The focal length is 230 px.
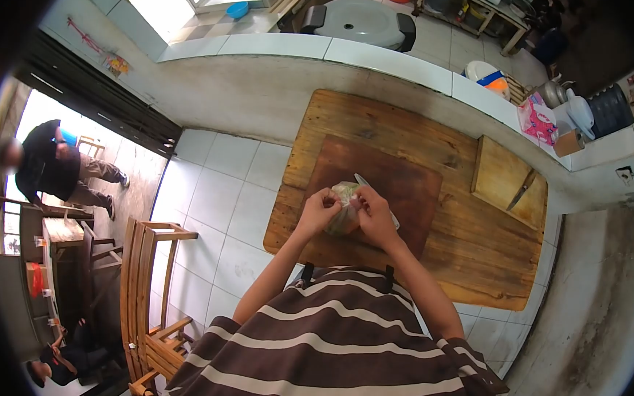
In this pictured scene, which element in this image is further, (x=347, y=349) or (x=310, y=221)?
(x=310, y=221)

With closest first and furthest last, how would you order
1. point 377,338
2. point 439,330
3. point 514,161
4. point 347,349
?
1. point 347,349
2. point 377,338
3. point 439,330
4. point 514,161

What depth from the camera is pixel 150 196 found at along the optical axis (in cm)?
178.3

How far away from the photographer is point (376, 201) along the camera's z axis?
434mm

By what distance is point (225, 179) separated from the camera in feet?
5.297

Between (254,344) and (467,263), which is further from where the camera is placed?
(467,263)

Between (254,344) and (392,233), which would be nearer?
(254,344)

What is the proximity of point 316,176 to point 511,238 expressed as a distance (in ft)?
2.598

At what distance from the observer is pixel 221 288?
147.2cm

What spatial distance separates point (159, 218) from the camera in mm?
1638

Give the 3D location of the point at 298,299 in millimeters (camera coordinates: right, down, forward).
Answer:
(-34, 182, 372)

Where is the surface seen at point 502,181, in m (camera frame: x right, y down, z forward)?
(0.664, -0.073, 0.605)

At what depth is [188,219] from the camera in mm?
1621

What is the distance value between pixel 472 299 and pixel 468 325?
3.685 ft

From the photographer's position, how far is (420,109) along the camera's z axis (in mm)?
680

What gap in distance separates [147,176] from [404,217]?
2.366 meters

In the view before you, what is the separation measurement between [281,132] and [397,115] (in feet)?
2.728

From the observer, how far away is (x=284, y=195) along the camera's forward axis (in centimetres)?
71.6

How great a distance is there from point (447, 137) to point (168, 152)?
82.10 inches

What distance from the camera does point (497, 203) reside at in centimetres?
60.1

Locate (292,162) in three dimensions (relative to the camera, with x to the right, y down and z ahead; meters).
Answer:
(-0.078, -0.117, 0.721)

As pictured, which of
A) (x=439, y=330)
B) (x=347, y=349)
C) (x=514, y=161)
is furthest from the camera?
(x=514, y=161)

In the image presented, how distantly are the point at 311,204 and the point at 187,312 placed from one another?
5.692ft
